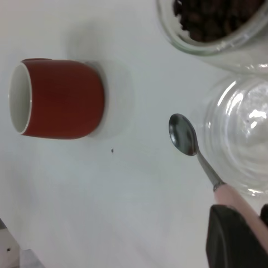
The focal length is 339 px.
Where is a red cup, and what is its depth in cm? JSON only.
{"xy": [60, 100], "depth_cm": 35.4}
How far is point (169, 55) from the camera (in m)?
0.30
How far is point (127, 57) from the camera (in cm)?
35.2
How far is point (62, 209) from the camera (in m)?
0.50
